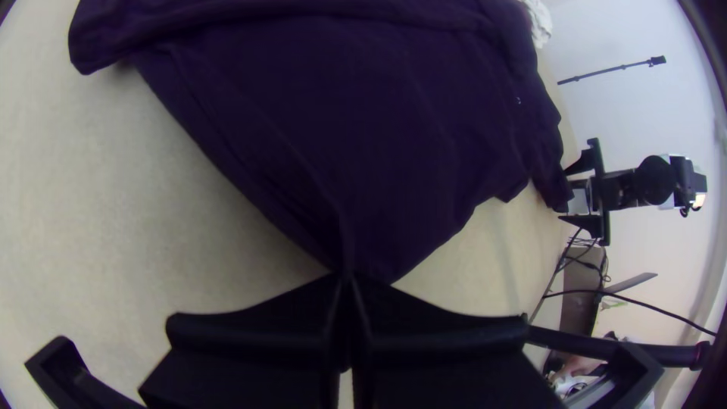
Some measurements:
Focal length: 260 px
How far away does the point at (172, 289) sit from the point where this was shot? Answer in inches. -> 4.6 inches.
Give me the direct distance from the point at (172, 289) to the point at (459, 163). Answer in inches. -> 9.2 inches.
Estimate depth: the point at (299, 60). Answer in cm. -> 15.4 centimetres.
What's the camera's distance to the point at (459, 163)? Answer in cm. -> 21.1 centimetres.
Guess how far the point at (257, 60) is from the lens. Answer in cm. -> 14.2 centimetres.
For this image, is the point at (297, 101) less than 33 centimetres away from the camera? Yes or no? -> Yes.
